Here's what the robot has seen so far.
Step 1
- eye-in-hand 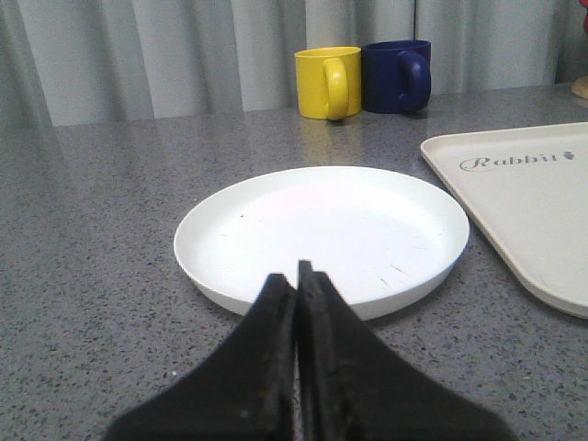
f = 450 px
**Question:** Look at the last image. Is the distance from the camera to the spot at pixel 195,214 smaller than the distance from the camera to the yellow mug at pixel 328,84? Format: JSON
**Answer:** {"estimate": true}

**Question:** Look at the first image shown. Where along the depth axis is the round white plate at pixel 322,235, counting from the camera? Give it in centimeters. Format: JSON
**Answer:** {"estimate_cm": 31.1}

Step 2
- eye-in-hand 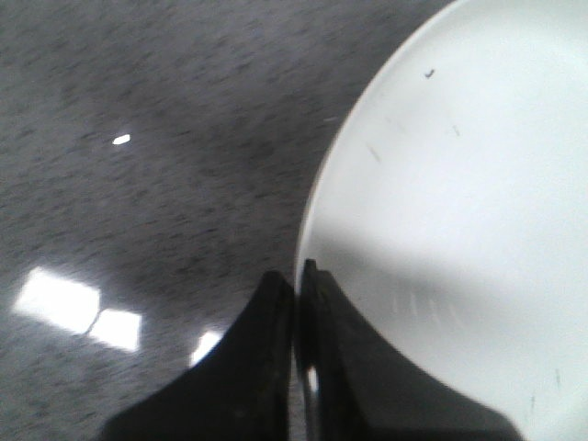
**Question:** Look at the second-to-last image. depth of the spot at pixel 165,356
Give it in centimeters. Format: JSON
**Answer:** {"estimate_cm": 21.7}

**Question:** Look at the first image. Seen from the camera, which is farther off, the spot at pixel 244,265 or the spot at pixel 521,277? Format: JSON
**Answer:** {"estimate": "spot at pixel 244,265"}

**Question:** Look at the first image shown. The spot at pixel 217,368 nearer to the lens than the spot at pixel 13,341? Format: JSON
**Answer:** {"estimate": true}

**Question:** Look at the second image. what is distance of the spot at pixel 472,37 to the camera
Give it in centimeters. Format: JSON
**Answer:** {"estimate_cm": 14.2}

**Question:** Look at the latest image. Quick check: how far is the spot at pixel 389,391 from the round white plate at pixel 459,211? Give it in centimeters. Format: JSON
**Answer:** {"estimate_cm": 10.2}

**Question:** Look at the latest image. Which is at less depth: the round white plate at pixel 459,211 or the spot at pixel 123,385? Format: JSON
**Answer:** {"estimate": "round white plate at pixel 459,211"}

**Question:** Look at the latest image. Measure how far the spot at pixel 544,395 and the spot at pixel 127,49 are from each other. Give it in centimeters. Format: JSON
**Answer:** {"estimate_cm": 23.4}

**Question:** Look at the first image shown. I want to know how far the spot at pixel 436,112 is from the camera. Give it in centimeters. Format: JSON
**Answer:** {"estimate_cm": 57.6}

